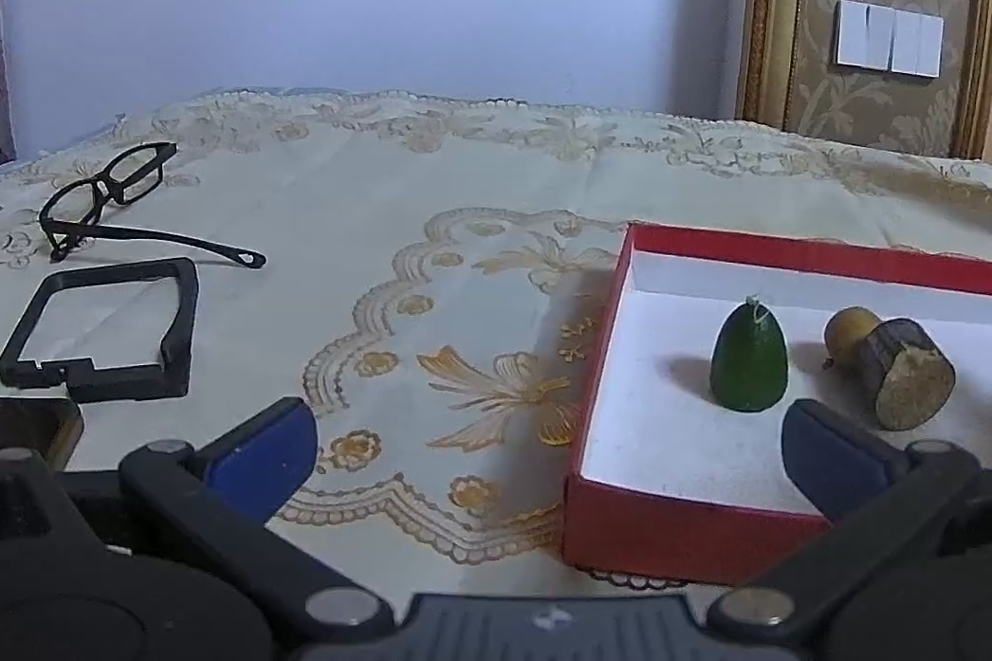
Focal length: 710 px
| the dark green fruit located at (747,375) size along longest axis (mm) | 42 |
| the dark green fruit located at (747,375) camera depth (mm) | 251 |
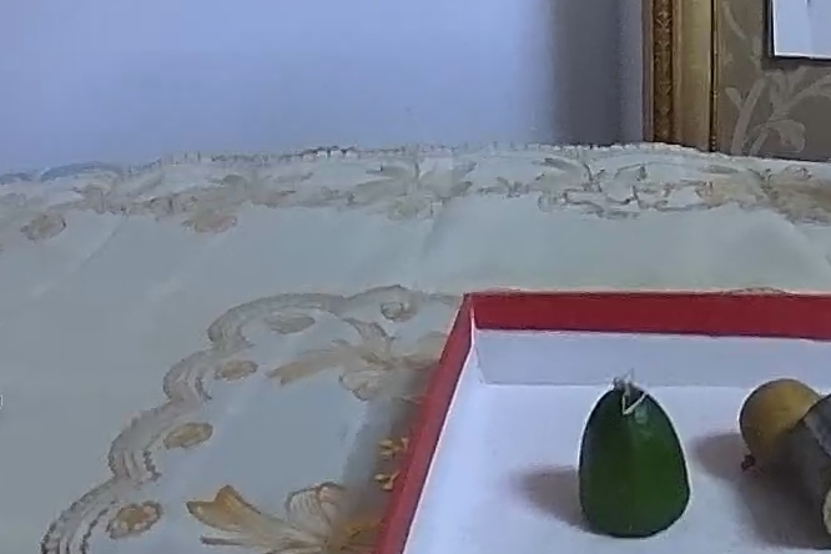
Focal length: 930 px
| the dark green avocado size along longest axis (mm) | 41 |
| the dark green avocado camera depth (mm) | 242 |
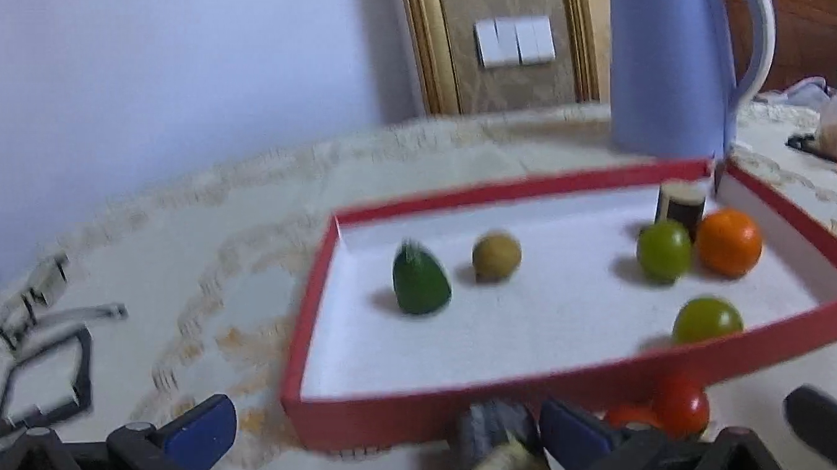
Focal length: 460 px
| the blue kettle camera depth (mm) | 361 |
